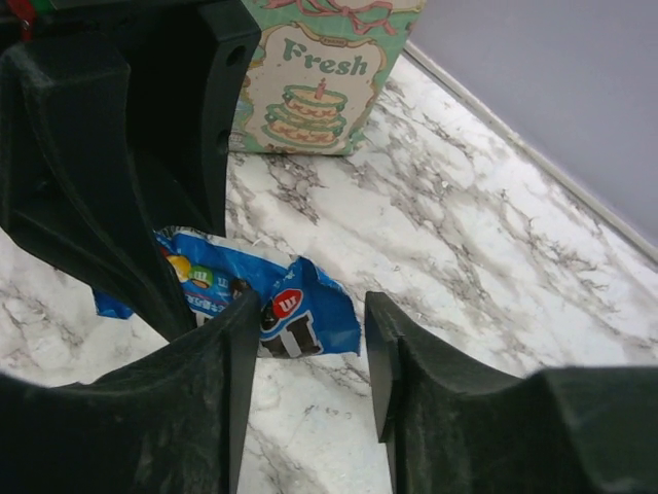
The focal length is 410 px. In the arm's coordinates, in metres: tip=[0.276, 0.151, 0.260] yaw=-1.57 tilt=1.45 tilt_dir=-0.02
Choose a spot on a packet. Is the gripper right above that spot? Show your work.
Packet: pixel (306, 316)
Spot straight below the gripper: (312, 298)
Offset right in the image ≈ -0.002 m
Offset up in the image ≈ -0.005 m
Image right, in the arm's axes = (cos(yaw), sin(yaw)) = (cos(-1.57), sin(-1.57)) = (0.001, -1.000)
Image up, in the arm's axes = (-sin(yaw), cos(yaw)) = (1.000, 0.001)
Move = offset right * image right + offset up * image up = -0.002 * (0.001, -1.000) + (-0.005) * (1.000, 0.001) = (-0.005, 0.002) m
Goal = tip + move = (0.276, 0.151) + (-0.005, 0.002) = (0.271, 0.153) m
Distance to move = sqrt((-0.005)^2 + 0.002^2) = 0.005 m
Lined up (within 0.02 m)? 0.005 < 0.02, so yes
